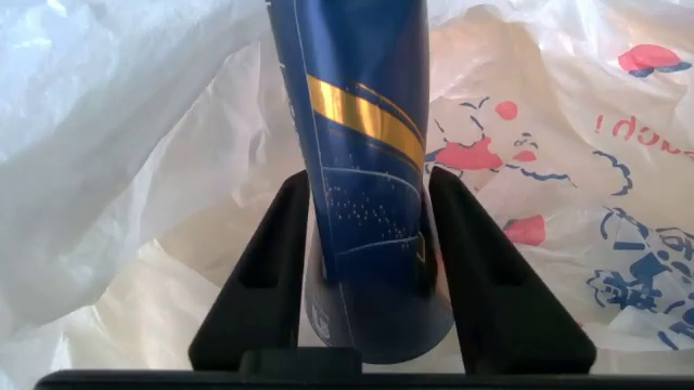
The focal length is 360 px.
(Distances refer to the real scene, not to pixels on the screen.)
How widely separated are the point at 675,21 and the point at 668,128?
0.058 meters

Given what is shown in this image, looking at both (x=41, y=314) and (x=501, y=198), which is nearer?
(x=41, y=314)

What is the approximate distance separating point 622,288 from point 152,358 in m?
0.224

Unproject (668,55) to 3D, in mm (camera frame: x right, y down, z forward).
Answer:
(183, -80, 201)

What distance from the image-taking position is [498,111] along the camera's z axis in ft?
0.872

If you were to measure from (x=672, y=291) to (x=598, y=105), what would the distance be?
0.397 ft

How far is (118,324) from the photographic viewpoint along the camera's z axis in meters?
0.169

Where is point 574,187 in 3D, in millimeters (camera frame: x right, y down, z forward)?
(150, -5, 233)

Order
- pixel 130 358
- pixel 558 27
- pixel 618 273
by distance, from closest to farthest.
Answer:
pixel 130 358 < pixel 618 273 < pixel 558 27

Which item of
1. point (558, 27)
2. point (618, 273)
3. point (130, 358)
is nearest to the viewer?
point (130, 358)

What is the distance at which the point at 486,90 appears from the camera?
26.5 cm

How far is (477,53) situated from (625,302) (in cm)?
16.6

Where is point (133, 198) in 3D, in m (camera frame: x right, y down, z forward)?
(-0.155, 0.002, 0.261)

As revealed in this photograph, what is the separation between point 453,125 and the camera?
27.2 cm

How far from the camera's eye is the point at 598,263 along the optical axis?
19.1 centimetres

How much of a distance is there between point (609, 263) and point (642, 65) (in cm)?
12.2

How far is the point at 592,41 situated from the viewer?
21.6 cm

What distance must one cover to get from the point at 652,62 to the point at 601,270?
0.418 ft

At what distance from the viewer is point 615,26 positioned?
0.207 metres

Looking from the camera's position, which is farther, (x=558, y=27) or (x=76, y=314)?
(x=558, y=27)

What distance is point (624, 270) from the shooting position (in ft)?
0.606

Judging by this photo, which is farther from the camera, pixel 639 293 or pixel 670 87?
pixel 670 87

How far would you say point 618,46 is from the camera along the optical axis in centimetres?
21.2
